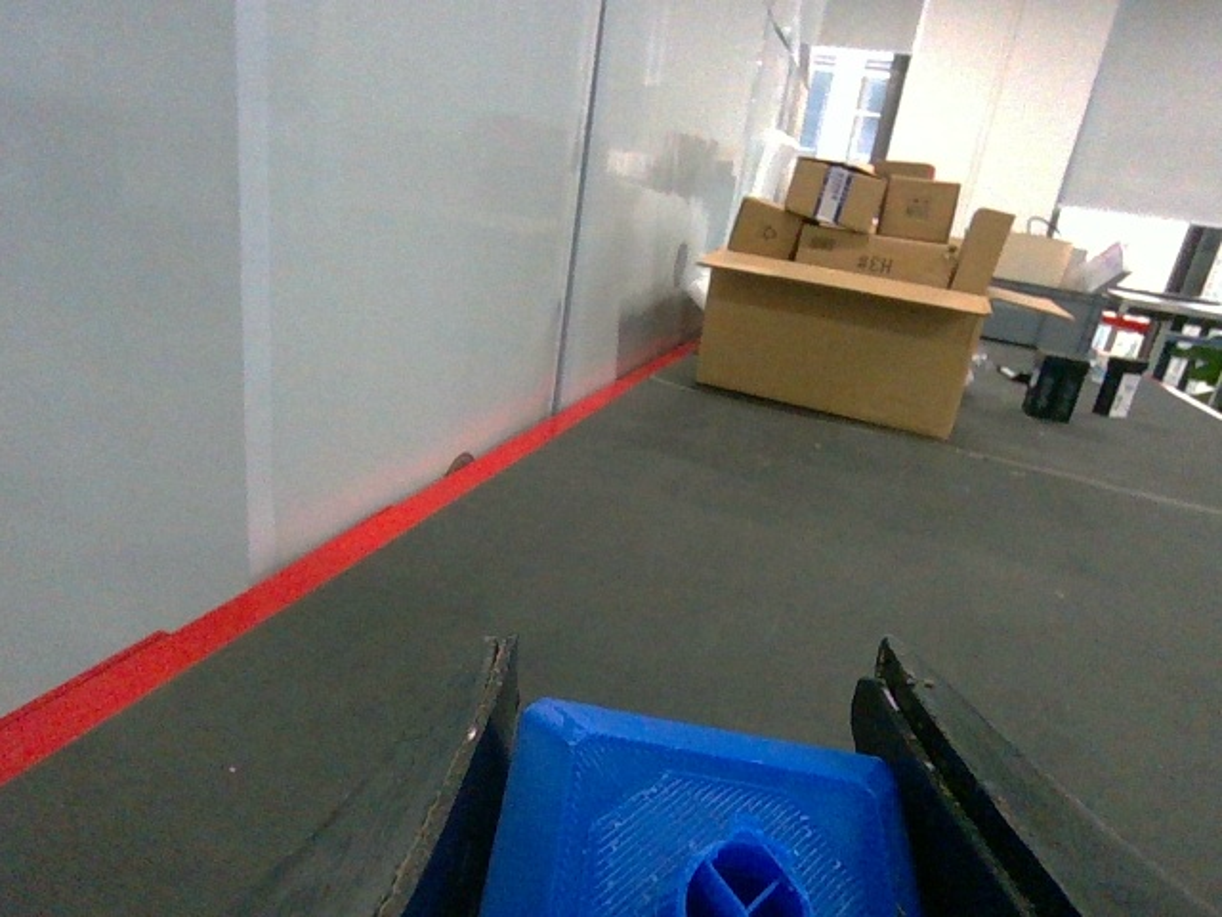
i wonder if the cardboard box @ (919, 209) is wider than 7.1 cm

yes

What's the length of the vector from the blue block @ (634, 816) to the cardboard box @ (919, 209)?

approx. 140.8 cm

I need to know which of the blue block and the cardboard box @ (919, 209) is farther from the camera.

the cardboard box

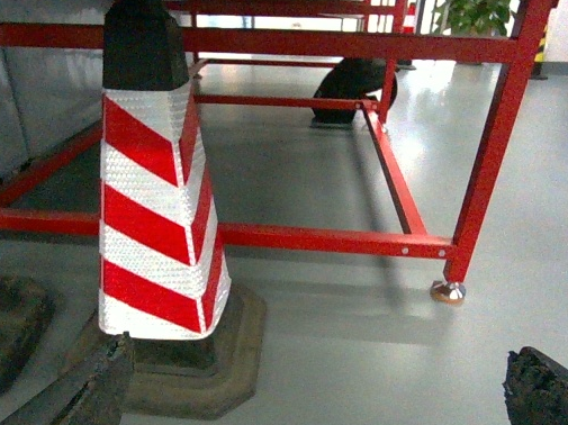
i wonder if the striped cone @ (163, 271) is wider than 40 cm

no

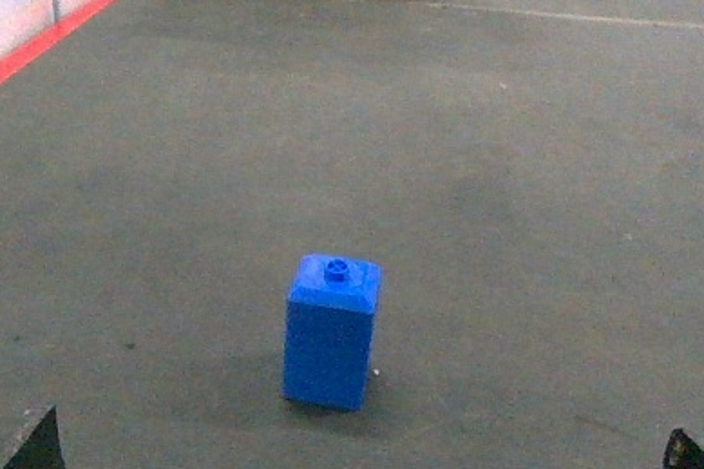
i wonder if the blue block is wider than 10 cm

no

